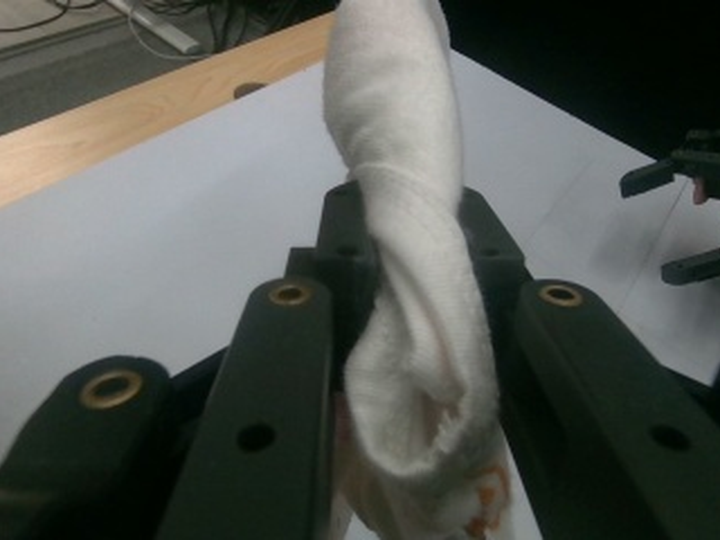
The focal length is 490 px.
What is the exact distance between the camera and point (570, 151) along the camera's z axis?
529 millimetres

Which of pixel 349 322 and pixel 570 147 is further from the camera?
pixel 570 147

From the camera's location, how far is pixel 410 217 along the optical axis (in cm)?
9.3

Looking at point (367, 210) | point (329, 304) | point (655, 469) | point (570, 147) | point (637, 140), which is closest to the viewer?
point (655, 469)

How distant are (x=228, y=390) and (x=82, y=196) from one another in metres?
0.369

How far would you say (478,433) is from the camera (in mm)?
79

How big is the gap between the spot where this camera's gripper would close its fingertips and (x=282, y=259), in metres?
0.263

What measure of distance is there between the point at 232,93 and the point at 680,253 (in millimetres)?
475

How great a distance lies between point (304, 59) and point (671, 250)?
0.452m

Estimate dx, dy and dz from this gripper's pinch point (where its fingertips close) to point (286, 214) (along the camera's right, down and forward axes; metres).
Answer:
(-0.064, -0.039, 0.283)

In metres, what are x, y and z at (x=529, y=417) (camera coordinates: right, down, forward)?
(0.027, 0.023, 0.077)

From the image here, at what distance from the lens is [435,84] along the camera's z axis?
0.107 m

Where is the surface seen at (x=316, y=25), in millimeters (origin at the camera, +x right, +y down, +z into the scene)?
(-59, -326, 650)

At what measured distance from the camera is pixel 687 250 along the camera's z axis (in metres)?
0.458

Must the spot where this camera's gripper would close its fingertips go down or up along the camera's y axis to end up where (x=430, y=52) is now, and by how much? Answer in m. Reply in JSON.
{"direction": "up", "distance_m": 0.044}

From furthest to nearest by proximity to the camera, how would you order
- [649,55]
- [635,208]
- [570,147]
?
[649,55]
[570,147]
[635,208]

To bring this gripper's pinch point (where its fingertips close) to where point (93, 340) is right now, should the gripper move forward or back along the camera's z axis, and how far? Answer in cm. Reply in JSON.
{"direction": "forward", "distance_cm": 19.0}

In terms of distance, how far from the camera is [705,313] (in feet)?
1.346

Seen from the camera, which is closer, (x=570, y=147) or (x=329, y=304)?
(x=329, y=304)

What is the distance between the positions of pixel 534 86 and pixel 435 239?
2.317ft

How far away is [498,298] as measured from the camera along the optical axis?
90 millimetres

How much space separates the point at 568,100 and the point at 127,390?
743 millimetres

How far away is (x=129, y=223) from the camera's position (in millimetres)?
358

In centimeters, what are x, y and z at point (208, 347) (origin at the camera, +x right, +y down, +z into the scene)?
(-9.6, 4.9, 30.8)

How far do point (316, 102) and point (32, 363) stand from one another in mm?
341

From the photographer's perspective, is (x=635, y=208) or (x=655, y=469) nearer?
(x=655, y=469)

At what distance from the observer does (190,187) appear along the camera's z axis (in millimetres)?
391
